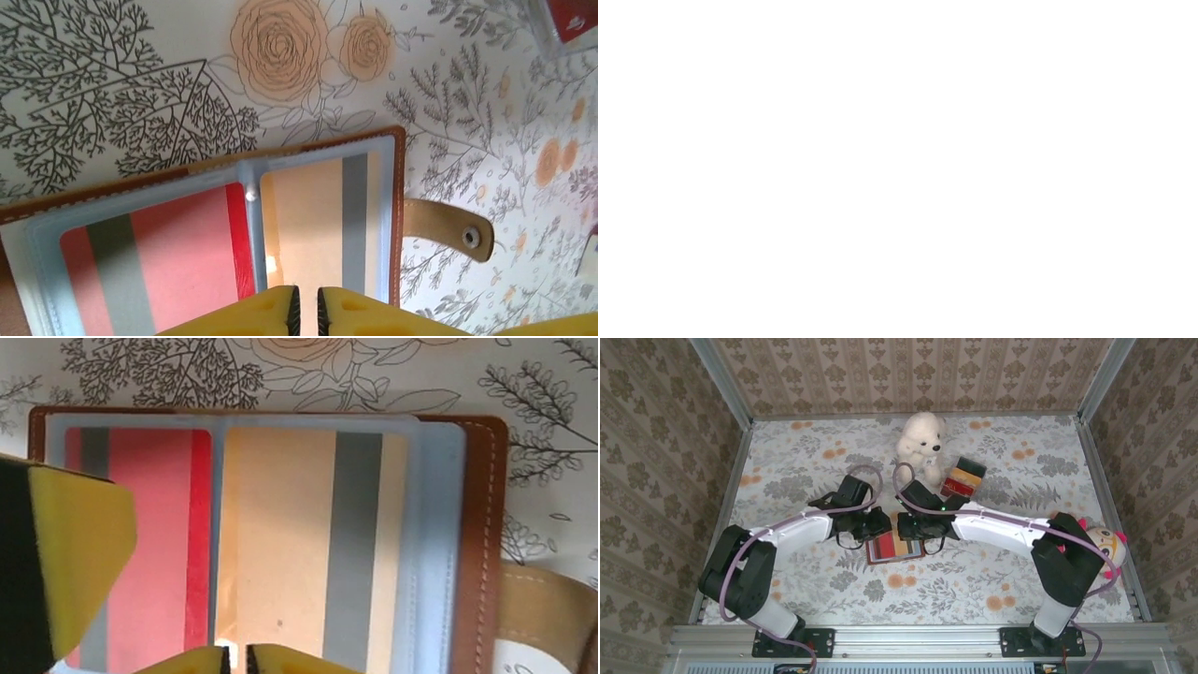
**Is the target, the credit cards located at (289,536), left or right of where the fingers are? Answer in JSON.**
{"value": "right"}

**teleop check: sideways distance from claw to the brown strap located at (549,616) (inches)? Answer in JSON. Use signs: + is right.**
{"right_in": 3.3}

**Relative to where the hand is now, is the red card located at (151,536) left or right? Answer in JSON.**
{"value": "left"}

